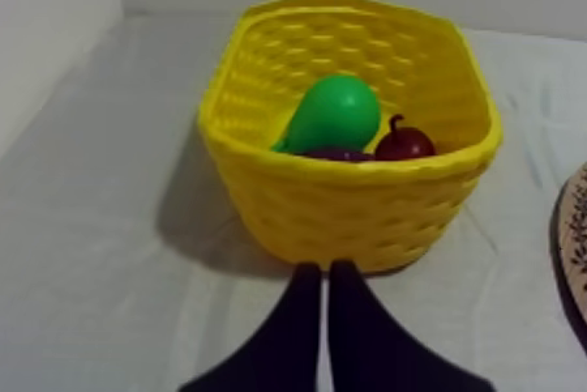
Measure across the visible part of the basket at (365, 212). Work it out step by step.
Real span: about 17.9 cm
Edge pixels: (202, 103), (487, 165)
Span in the image = sqrt((487 - 202)^2 + (165 - 103)^2) = 292 px
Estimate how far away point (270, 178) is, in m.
0.273
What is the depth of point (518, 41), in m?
0.637
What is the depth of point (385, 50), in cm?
46.1
